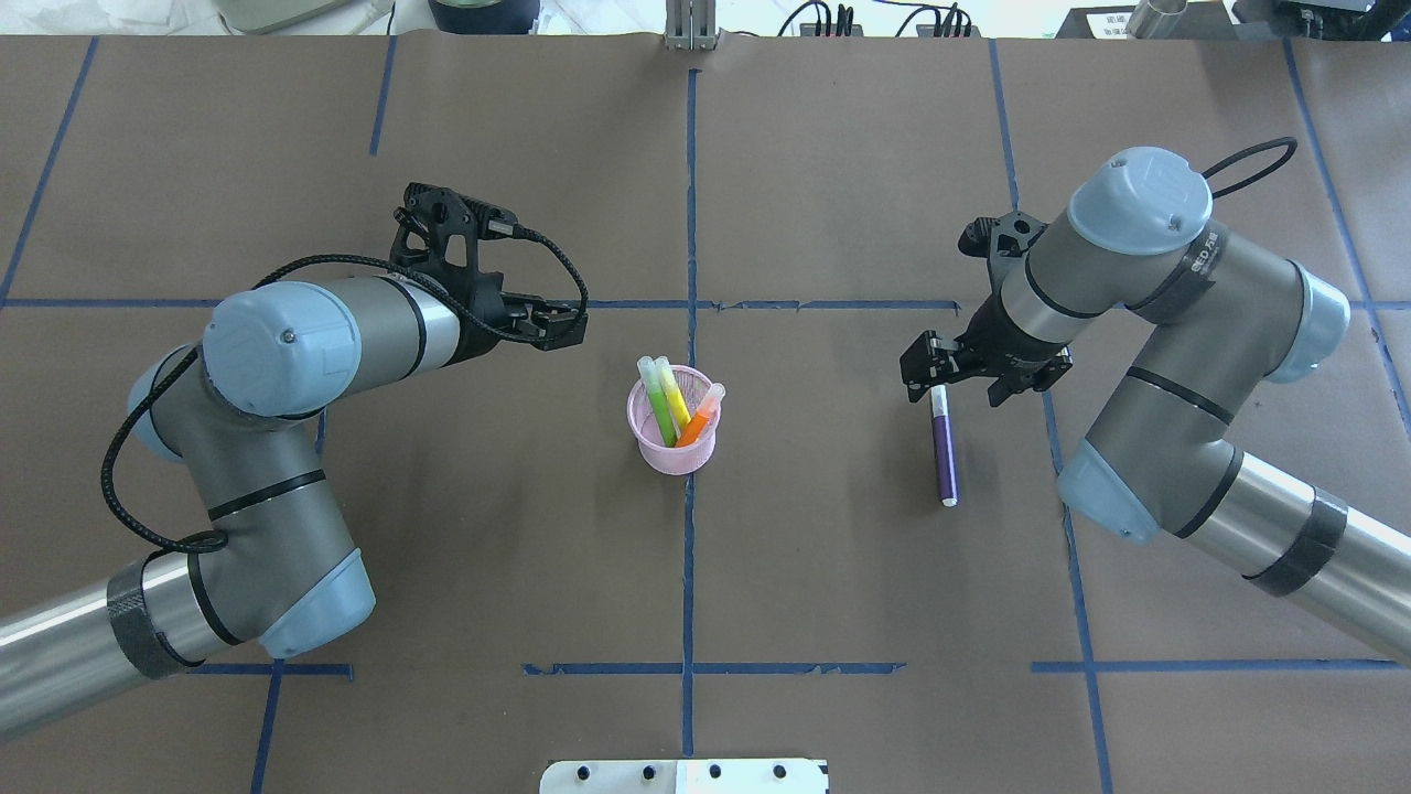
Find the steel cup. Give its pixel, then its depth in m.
(1151, 19), 1.074 m
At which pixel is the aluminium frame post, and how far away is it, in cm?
(690, 24), 99.4 cm
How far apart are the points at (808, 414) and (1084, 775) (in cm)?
43.6
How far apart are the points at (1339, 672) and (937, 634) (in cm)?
39.9
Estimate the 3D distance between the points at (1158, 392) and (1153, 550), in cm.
34.7
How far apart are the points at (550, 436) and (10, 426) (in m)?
0.580
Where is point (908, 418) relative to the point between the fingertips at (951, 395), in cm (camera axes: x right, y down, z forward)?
-2.8, 2.6, 6.2
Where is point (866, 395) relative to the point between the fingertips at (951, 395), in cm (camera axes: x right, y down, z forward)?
-7.3, 0.0, 6.7
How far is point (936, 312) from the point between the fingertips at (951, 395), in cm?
14.3
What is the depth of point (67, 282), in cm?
89.7
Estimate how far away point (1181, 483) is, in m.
0.525
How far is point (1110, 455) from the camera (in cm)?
54.4
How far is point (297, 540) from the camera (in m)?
0.512
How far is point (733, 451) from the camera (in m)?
0.832
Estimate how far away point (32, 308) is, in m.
0.887
